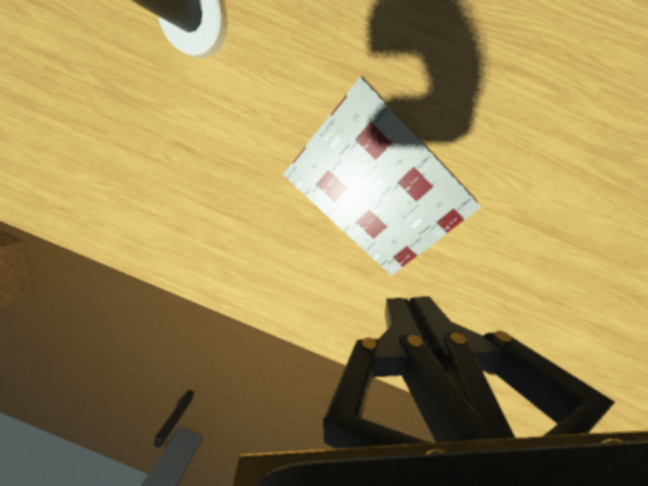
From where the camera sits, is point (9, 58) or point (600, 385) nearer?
point (9, 58)

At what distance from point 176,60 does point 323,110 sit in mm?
228

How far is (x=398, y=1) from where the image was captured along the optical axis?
0.958ft

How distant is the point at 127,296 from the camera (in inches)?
74.44

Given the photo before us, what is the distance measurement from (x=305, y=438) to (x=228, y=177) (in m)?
2.64

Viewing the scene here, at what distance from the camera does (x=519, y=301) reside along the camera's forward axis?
41.6cm

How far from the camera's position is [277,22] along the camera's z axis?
319 millimetres

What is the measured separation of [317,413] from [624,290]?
2239 mm

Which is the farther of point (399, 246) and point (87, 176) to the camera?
point (87, 176)

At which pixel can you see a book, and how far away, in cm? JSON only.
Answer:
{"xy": [379, 181], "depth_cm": 35.7}

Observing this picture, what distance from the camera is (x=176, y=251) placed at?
1.616 feet

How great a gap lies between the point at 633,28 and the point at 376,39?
0.914ft

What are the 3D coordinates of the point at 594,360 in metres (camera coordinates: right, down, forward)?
(0.482, 0.209, 0.436)

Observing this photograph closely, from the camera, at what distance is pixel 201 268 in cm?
50.0

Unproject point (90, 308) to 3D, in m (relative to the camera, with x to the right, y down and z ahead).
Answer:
(-1.929, 0.538, 2.015)

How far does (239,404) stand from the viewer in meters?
2.20

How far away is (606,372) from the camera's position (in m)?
0.44

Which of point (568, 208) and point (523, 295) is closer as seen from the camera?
point (568, 208)
